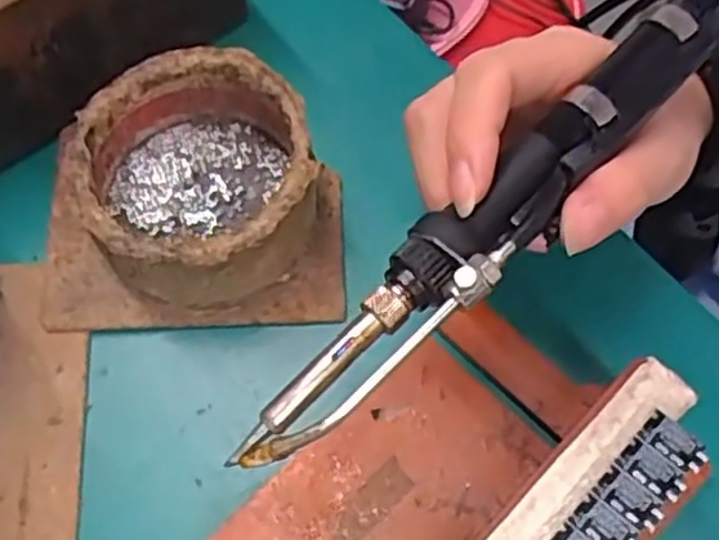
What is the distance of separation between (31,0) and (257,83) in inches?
3.05

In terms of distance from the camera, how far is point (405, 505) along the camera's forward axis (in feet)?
0.835

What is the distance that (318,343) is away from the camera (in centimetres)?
28.8

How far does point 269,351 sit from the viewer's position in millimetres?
284

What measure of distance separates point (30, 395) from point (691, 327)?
23.6 centimetres

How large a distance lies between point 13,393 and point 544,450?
0.606 ft

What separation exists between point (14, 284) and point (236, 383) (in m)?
0.092

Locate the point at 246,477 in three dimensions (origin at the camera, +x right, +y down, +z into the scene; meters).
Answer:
(-0.039, 0.071, 0.265)

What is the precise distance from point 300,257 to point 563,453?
0.117 m

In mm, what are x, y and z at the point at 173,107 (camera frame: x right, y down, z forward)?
(-73, -62, 310)

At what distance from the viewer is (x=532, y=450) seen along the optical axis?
262mm

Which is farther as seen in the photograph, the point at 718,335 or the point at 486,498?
the point at 718,335

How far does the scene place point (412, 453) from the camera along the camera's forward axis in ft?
0.857

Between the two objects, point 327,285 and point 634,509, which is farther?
point 327,285

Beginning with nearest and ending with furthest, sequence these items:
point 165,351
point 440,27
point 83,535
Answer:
point 83,535 < point 165,351 < point 440,27

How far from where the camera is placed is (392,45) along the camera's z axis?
345 millimetres

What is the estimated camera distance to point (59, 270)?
0.292 metres

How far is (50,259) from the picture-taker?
0.962 feet

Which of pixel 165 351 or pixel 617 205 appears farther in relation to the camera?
pixel 165 351

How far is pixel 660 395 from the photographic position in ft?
0.776

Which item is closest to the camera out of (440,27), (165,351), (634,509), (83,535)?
(634,509)

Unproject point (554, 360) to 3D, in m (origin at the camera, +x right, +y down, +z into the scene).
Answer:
(0.067, 0.032, 0.274)

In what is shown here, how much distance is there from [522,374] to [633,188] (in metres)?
0.075
